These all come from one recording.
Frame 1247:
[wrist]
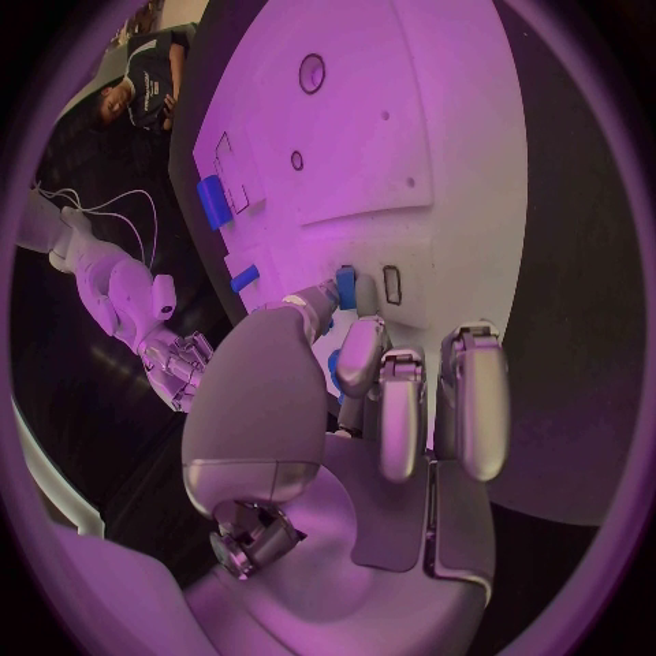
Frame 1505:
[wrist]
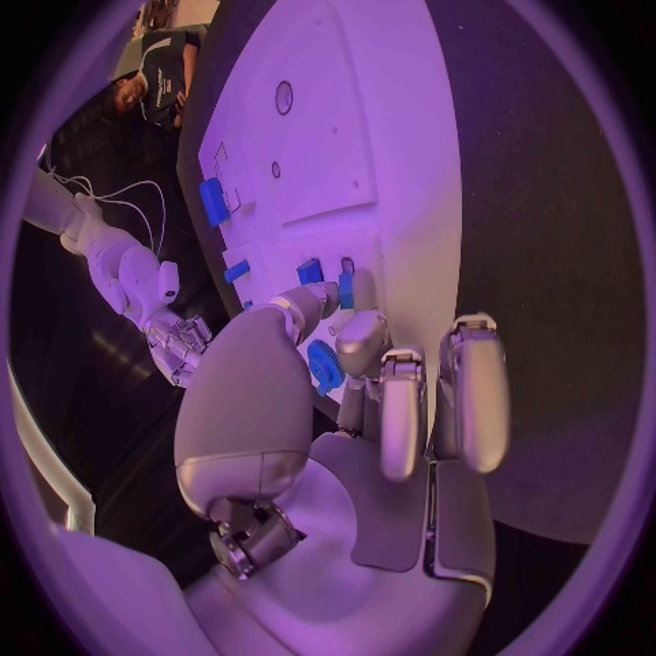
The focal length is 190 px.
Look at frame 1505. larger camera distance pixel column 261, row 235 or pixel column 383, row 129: Pixel column 261, row 235
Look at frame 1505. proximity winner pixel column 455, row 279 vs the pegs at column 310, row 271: Pixel column 455, row 279
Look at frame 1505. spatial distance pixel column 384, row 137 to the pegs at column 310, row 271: 9.9 cm
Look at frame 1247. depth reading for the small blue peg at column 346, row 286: 13.8 cm
